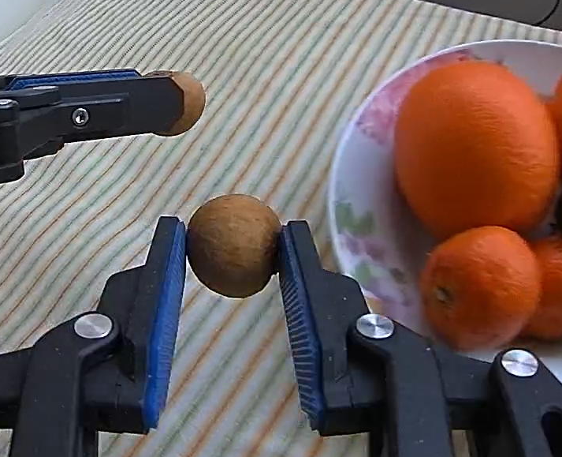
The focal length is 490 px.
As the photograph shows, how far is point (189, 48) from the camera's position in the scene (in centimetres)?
30.3

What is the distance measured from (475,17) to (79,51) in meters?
0.29

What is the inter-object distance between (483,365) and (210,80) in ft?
0.80

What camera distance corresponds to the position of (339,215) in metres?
0.18

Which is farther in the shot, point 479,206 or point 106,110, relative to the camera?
point 479,206

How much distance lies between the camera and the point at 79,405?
0.216 ft

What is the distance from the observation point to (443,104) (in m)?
0.16

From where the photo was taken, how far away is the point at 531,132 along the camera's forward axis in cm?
14.6

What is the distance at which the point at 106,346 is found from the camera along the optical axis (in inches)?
3.08

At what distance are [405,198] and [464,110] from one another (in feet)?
0.17

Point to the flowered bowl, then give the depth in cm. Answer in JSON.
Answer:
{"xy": [360, 126], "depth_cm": 20.2}

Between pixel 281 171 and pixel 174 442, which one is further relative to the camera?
pixel 281 171

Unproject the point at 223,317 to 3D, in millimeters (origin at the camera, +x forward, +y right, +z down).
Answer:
(196, -23, 37)

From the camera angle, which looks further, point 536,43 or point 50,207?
point 50,207

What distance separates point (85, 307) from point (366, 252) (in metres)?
0.12

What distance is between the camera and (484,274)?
0.434 feet

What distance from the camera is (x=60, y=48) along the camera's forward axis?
0.33 m

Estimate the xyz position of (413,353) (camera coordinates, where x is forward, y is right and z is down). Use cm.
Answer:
(8.1, 2.3, 2.2)
